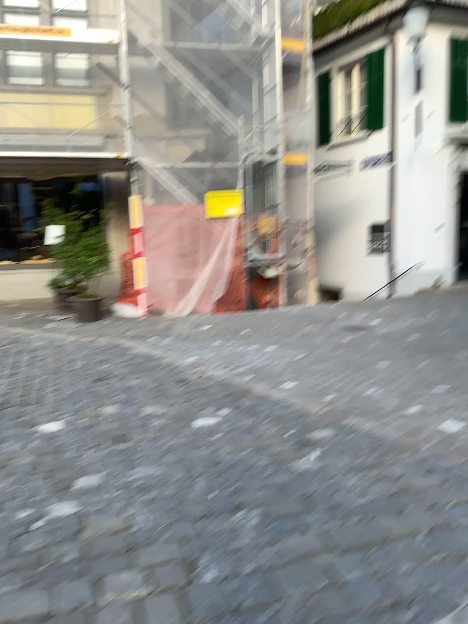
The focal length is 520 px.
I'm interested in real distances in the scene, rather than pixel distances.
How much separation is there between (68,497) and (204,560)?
85 centimetres

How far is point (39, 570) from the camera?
1.90 m

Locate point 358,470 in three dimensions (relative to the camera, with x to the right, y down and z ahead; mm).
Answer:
(662, 873, 2729)

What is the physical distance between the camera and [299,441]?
313cm

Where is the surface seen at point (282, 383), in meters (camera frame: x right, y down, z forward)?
(0.43, 0.67, 4.48)

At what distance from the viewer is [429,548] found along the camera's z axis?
204cm

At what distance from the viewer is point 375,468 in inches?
109

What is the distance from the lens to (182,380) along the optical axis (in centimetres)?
463

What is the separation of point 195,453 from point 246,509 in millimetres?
704

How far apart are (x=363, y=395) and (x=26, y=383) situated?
292 centimetres

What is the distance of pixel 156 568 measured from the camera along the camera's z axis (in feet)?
6.33

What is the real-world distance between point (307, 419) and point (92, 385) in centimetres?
195

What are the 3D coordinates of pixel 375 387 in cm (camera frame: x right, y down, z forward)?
(116, 67, 420)

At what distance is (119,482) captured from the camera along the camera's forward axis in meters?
2.61

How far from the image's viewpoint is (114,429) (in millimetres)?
3387

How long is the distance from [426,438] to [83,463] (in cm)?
203

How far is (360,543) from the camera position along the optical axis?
6.78ft

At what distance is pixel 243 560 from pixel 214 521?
299mm
